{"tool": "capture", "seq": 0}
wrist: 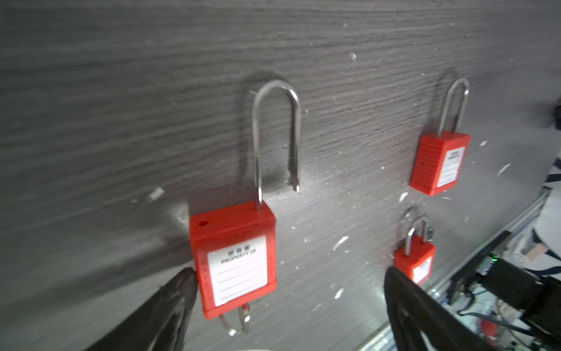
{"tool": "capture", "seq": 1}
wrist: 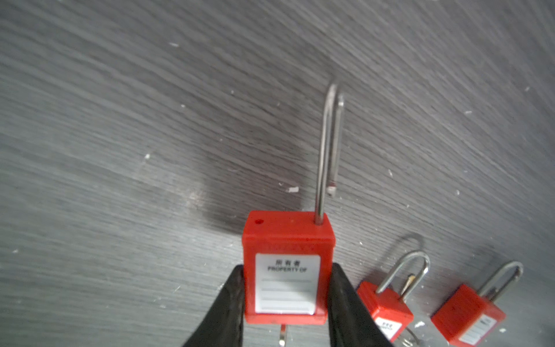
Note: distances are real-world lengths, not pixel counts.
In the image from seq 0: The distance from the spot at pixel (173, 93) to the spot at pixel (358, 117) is 10 centimetres.
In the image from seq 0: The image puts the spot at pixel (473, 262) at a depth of 35 centimetres.
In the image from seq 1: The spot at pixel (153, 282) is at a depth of 11 centimetres.
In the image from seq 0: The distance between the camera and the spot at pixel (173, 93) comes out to 8 centimetres.
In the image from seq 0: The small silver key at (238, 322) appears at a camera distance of 14 centimetres.
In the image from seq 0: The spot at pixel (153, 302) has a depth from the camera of 7 centimetres.
